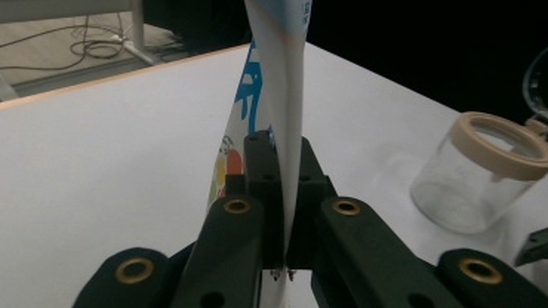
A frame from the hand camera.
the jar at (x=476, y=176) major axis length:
11.8 cm
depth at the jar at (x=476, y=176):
27.3 cm
